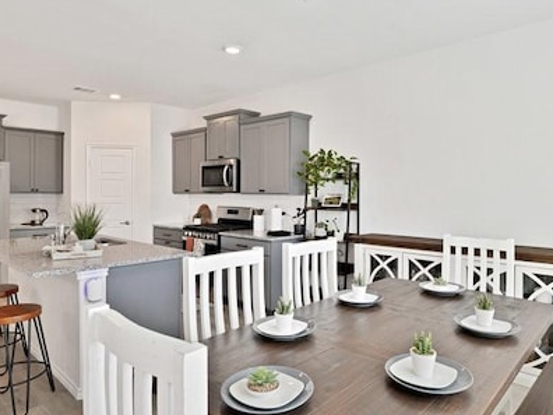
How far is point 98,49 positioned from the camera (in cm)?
388

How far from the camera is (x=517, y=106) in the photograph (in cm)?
310

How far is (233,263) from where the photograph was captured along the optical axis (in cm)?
205

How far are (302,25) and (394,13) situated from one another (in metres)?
0.73

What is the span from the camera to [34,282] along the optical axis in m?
3.42

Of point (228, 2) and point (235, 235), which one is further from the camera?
point (235, 235)

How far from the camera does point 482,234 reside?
3.30 metres

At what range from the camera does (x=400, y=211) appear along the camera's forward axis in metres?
3.87

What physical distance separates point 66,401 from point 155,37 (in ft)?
9.49

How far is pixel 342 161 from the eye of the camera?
4.10 m

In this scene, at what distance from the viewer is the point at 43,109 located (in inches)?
249

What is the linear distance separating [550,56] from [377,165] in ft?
5.66

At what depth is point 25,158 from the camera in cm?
608

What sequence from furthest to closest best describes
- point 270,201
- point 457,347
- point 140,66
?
point 270,201, point 140,66, point 457,347

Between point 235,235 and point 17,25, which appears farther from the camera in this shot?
point 235,235

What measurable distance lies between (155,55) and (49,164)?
329 cm

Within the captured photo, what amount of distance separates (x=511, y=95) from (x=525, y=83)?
0.44 ft

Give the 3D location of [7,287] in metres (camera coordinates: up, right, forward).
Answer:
(-0.63, -2.11, 3.34)

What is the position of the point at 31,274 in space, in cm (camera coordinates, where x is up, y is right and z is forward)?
(-37, -134, 233)

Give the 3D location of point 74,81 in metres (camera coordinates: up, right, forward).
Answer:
(1.52, -2.41, 4.99)

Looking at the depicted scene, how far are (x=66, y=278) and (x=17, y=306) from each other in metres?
0.36

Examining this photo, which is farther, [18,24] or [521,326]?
[18,24]

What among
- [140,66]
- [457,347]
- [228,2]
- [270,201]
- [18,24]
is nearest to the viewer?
[457,347]
